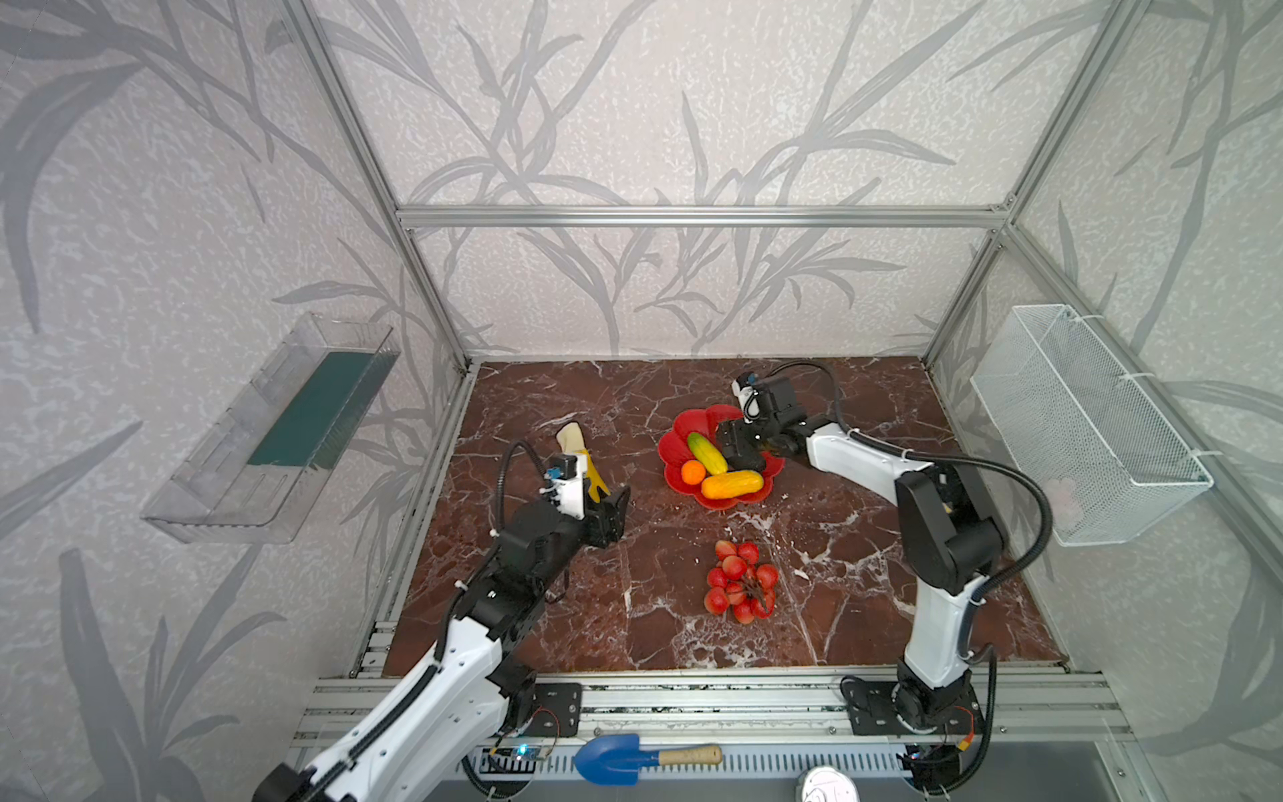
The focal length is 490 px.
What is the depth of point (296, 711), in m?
0.742
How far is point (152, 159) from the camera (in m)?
0.536
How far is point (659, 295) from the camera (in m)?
1.141
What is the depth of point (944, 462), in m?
0.547
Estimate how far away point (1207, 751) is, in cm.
64.0
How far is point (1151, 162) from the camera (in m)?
0.709
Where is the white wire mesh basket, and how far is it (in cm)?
(1116, 476), 61.7 cm
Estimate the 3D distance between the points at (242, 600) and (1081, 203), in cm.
140.3
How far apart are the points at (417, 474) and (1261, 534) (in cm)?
132.6
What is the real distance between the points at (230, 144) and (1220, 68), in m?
1.261
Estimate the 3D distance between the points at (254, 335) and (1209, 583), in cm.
130.6
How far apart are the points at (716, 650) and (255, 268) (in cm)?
88.4
